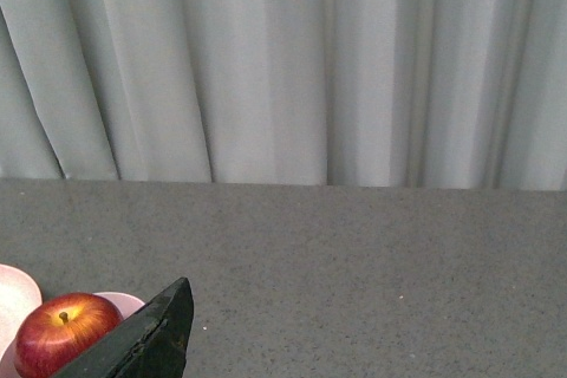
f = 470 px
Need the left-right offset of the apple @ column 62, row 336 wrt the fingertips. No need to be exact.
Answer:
I'd say 216 mm to the left.
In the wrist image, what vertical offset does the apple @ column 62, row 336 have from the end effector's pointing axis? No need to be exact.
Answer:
Go 204 mm down.
